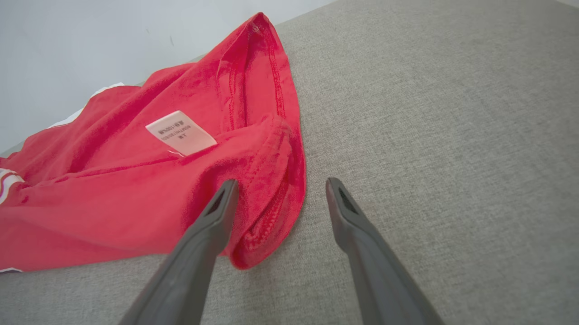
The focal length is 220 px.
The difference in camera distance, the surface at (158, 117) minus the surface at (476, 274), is 119 mm.
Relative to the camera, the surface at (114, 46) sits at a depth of 461 mm.
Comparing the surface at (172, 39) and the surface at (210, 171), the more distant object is the surface at (172, 39).
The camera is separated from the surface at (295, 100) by 172 mm.
